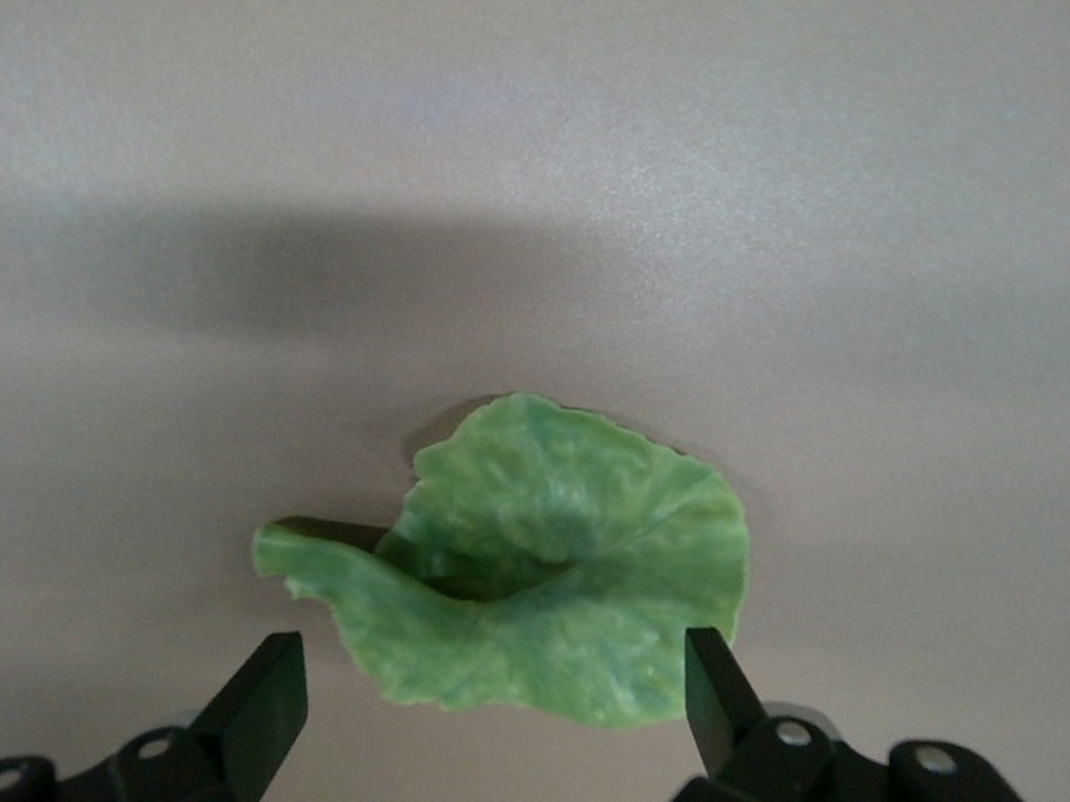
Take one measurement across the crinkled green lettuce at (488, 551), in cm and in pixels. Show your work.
Real span ≈ 14.4 cm
Endpoints: (264, 527), (744, 580)
Span in pixels = sqrt((744 - 264)^2 + (580 - 527)^2) = 483 px
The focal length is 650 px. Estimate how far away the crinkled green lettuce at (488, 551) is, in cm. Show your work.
Depth = focal length * real span / span in pixels = 650 * 14.4 / 483 = 19.4 cm
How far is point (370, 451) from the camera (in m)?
0.189
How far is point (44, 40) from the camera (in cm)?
16.1
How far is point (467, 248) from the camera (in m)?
0.174
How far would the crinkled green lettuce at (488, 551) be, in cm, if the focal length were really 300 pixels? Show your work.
Depth = focal length * real span / span in pixels = 300 * 14.4 / 483 = 8.9 cm
